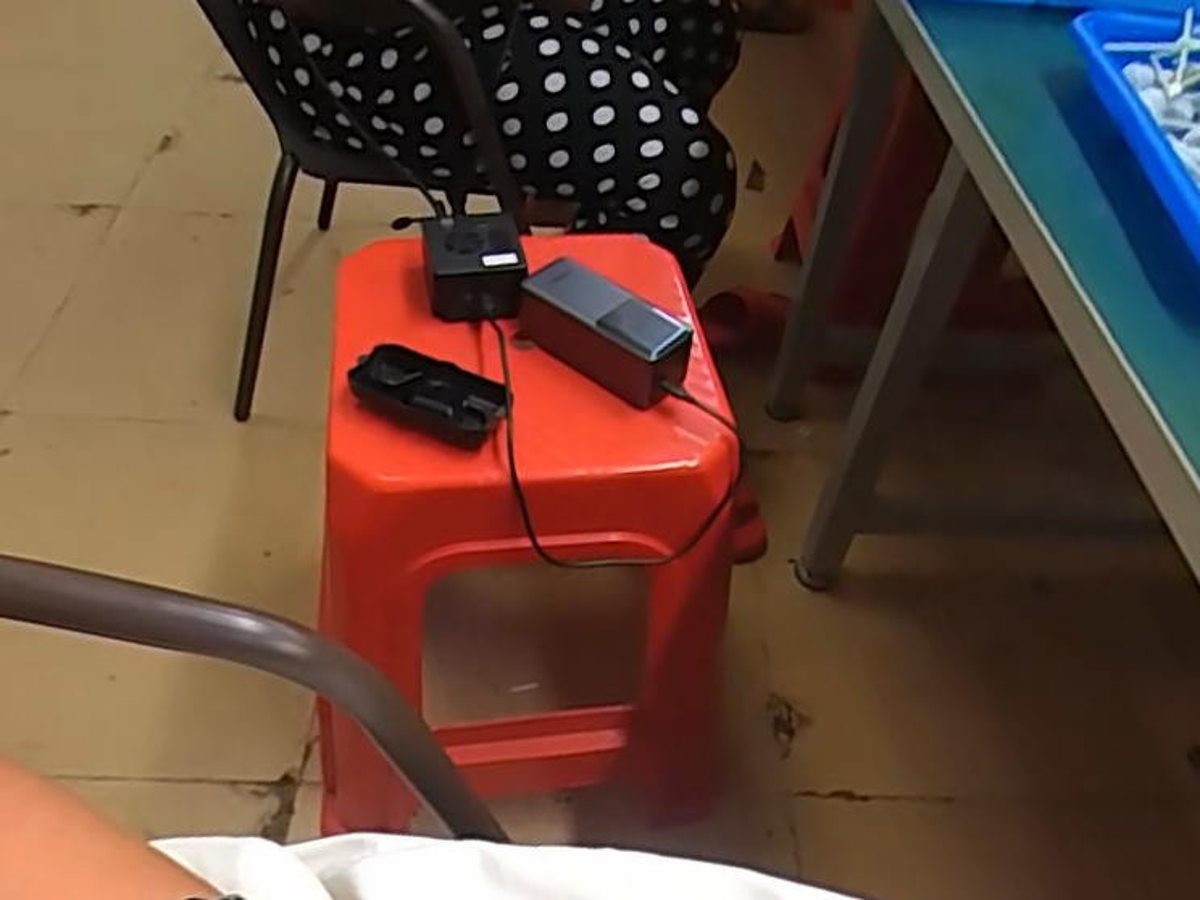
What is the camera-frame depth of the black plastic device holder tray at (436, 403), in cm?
66.4
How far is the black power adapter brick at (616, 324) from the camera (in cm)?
71.5
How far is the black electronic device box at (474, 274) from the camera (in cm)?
76.3
